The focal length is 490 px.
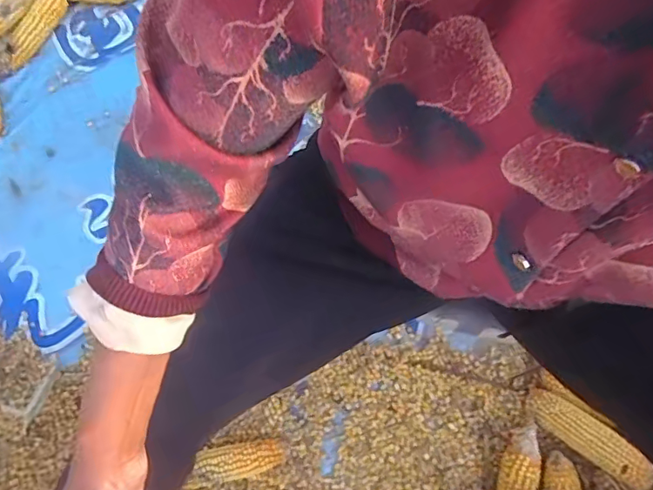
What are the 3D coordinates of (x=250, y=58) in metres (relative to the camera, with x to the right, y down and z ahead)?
(-0.036, -0.086, 0.232)

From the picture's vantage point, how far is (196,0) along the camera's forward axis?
22.6 centimetres

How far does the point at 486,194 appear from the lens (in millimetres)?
285

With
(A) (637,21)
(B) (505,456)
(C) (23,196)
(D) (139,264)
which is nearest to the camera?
(A) (637,21)

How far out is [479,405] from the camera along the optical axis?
2.376 ft

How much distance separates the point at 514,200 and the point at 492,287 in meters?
0.071

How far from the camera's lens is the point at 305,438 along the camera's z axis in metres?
0.696

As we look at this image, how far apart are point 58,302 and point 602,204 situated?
791 mm

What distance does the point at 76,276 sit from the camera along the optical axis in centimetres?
80.7

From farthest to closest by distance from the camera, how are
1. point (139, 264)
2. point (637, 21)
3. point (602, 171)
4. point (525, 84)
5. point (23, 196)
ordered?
point (23, 196) → point (139, 264) → point (602, 171) → point (525, 84) → point (637, 21)

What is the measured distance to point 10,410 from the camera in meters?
0.682

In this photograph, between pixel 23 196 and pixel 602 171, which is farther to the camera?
pixel 23 196

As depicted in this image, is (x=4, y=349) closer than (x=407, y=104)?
No

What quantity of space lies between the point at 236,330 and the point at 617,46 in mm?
361

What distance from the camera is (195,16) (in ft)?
0.760

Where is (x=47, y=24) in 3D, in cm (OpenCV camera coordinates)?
(-53.3, -41.7, 91.7)

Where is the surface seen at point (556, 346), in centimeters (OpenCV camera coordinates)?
(23.2, 10.5, 50.8)

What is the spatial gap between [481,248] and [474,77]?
0.128 m

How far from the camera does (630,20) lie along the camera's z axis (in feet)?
0.614

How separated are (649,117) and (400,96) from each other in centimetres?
11.1

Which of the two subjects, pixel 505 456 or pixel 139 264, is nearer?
pixel 139 264

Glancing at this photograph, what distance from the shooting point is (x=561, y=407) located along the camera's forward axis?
676mm

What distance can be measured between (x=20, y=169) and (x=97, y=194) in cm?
14.9
